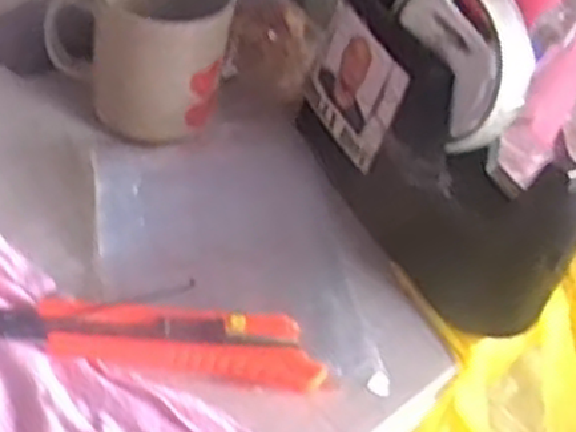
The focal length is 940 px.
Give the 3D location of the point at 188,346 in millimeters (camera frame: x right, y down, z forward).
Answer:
(-46, 60, 427)

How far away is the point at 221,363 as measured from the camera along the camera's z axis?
427 millimetres

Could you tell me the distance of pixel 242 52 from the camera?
0.578 metres

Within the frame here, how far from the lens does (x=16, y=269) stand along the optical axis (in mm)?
452

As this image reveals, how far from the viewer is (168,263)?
0.473 metres

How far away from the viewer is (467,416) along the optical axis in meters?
0.477

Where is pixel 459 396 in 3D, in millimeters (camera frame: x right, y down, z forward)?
(81, 89, 477)

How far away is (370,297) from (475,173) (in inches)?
3.40

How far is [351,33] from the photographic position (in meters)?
0.513

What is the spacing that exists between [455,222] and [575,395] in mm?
110

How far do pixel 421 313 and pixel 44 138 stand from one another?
0.230 m

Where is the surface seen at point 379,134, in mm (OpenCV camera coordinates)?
(45, -41, 506)

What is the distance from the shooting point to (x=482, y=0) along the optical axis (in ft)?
1.519

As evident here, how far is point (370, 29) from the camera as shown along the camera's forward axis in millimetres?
500

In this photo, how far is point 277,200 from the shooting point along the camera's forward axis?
0.529 metres
